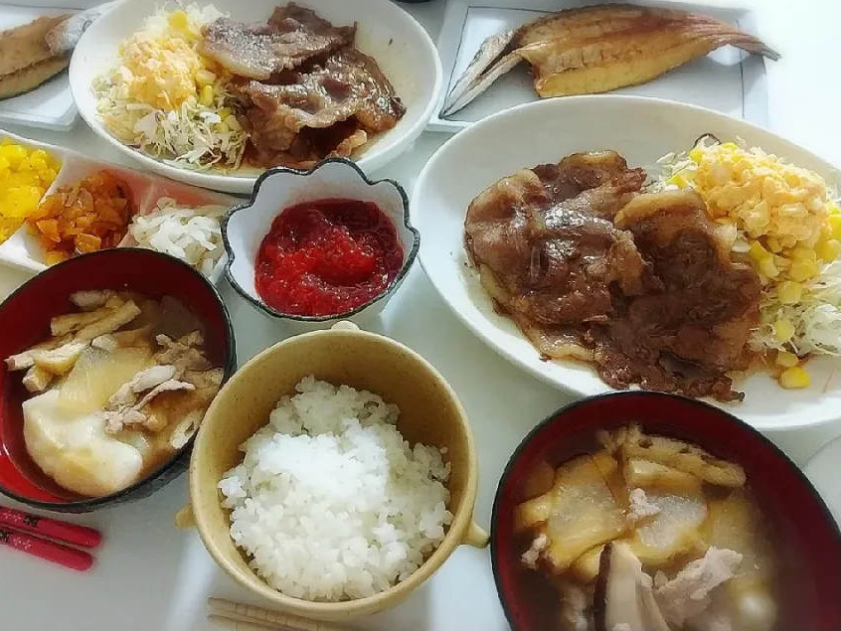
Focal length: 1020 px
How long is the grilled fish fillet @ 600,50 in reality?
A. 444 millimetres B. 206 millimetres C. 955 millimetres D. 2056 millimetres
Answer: B. 206 millimetres
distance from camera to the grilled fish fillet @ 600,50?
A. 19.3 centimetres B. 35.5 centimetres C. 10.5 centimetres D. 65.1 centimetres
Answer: D. 65.1 centimetres
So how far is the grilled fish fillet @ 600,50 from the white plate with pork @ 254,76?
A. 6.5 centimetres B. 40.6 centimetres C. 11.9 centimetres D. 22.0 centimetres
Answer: D. 22.0 centimetres
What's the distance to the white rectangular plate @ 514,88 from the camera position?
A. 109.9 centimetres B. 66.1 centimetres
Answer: B. 66.1 centimetres
